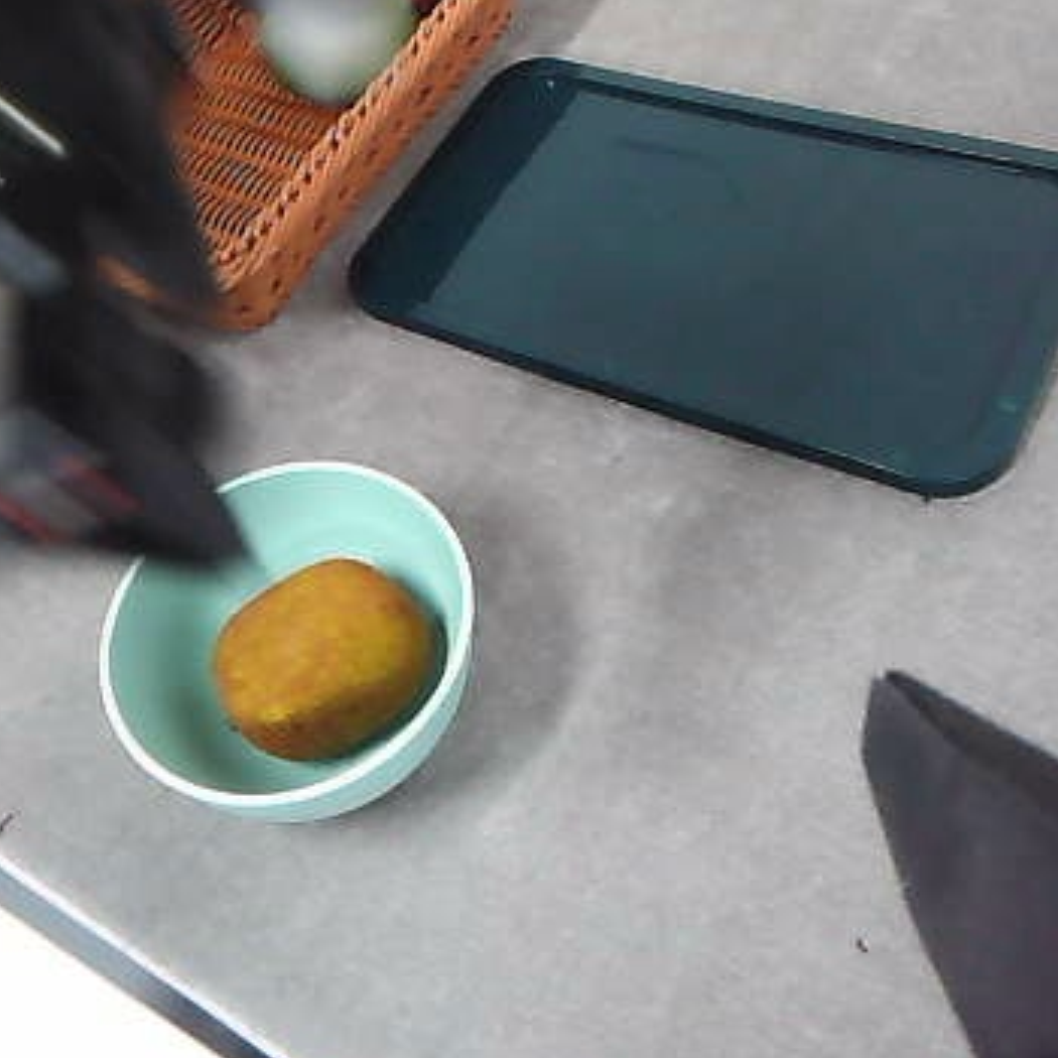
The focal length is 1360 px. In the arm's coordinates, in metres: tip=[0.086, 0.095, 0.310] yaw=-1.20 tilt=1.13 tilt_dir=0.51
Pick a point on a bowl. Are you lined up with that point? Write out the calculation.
Bowl: pixel (164, 696)
Spot straight below the gripper: below the image
Offset right in the image ≈ -0.142 m
Offset up in the image ≈ 0.164 m
Image right, in the arm's axes = (cos(yaw), sin(yaw)) = (cos(-1.20), sin(-1.20)) = (0.362, -0.932)
Image up, in the arm's axes = (-sin(yaw), cos(yaw)) = (0.932, 0.362)
Move = offset right * image right + offset up * image up = -0.142 * (0.362, -0.932) + 0.164 * (0.932, 0.362) = (0.101, 0.192) m
Goal = tip + move = (0.086, 0.095) + (0.101, 0.192) = (0.187, 0.287) m
Length of the move = sqrt(0.101^2 + 0.192^2) = 0.217 m
Lined up (within 0.02 m)? 0.217 >= 0.02, so no
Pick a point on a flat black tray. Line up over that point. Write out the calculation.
Flat black tray: pixel (748, 258)
Spot straight below the gripper: below the image
Offset right in the image ≈ 0.073 m
Offset up in the image ≈ 0.339 m
Image right, in the arm's axes = (cos(yaw), sin(yaw)) = (cos(-1.20), sin(-1.20)) = (0.362, -0.932)
Image up, in the arm's axes = (-sin(yaw), cos(yaw)) = (0.932, 0.362)
Move = offset right * image right + offset up * image up = 0.073 * (0.362, -0.932) + 0.339 * (0.932, 0.362) = (0.342, 0.055) m
Goal = tip + move = (0.086, 0.095) + (0.342, 0.055) = (0.428, 0.150) m
Length of the move = sqrt(0.342^2 + 0.055^2) = 0.346 m
Already lined up (within 0.02 m)? 0.346 >= 0.02, so no
